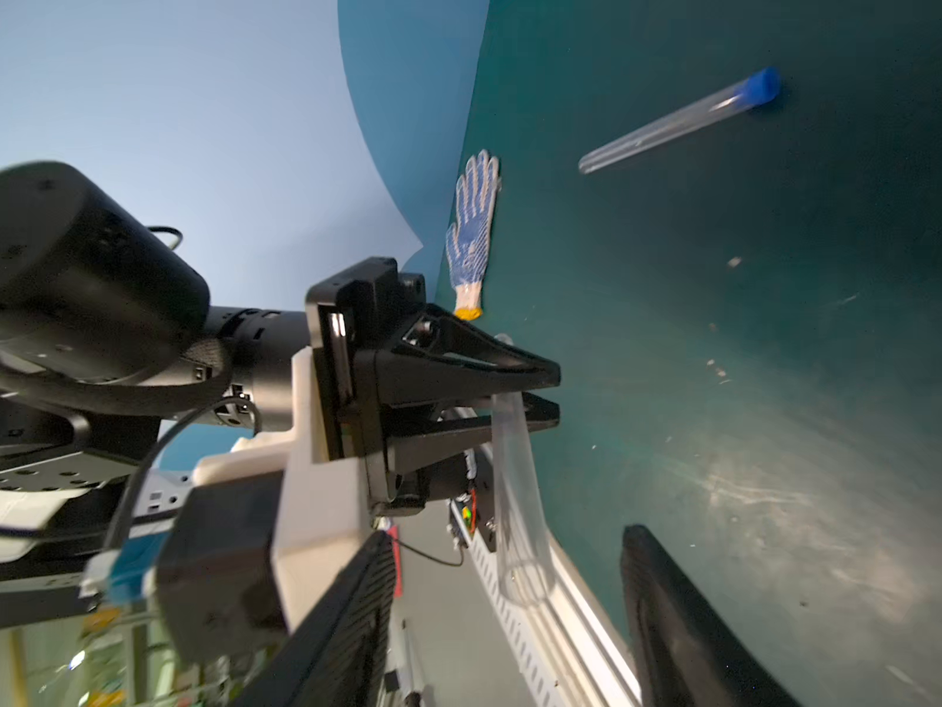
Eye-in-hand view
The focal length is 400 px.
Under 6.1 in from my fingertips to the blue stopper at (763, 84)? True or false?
False.

